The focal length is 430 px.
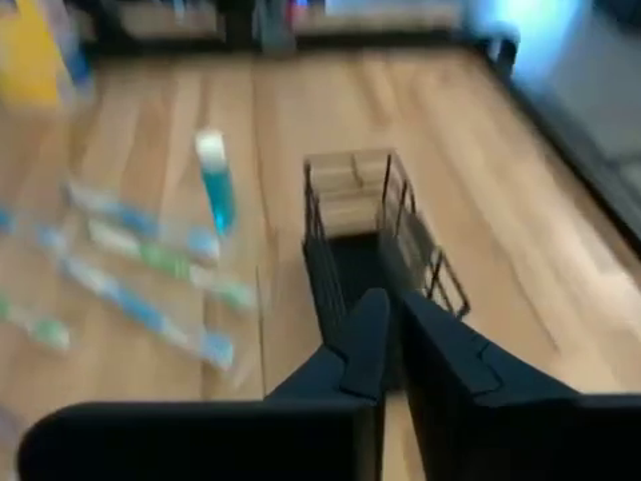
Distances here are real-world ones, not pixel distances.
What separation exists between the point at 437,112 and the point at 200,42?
1.151 ft

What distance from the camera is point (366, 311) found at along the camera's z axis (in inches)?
3.54

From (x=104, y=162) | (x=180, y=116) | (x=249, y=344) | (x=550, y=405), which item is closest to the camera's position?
(x=550, y=405)

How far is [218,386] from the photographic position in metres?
0.318

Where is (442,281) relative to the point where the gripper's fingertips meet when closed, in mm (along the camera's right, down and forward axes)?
(89, 19, 272)

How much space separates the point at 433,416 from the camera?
0.078m

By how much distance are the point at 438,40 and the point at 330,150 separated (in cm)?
31.5

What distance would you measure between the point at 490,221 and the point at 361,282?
15.7 cm

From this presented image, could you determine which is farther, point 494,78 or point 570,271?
point 494,78

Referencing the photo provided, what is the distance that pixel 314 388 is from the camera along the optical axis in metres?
0.061

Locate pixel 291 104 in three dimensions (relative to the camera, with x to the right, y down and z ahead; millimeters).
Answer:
(-35, -174, 561)

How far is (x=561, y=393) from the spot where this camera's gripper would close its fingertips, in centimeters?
5.3

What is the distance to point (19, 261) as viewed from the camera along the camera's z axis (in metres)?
0.395

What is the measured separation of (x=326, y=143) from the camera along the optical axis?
1.670 feet

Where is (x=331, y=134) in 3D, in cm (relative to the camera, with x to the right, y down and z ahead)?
(1.5, -12.7, 52.1)

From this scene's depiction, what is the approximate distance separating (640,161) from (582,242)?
1784 millimetres

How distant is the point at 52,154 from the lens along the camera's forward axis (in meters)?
0.492

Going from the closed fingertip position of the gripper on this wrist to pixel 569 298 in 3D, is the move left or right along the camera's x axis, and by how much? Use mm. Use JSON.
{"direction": "right", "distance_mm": 199}

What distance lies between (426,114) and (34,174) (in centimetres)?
44.8

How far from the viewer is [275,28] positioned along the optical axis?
0.633 m

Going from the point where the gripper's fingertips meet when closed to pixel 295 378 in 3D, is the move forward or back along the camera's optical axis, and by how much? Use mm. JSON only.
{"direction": "back", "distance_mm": 44}

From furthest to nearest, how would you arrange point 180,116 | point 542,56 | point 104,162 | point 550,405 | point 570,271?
point 542,56 → point 180,116 → point 104,162 → point 570,271 → point 550,405

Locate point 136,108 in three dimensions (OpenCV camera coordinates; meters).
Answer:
(-0.223, -0.161, 0.550)

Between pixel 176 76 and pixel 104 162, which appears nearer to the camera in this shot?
pixel 104 162

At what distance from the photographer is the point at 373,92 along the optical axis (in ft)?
1.909

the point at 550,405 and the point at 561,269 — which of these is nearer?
the point at 550,405

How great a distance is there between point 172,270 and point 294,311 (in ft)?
0.371
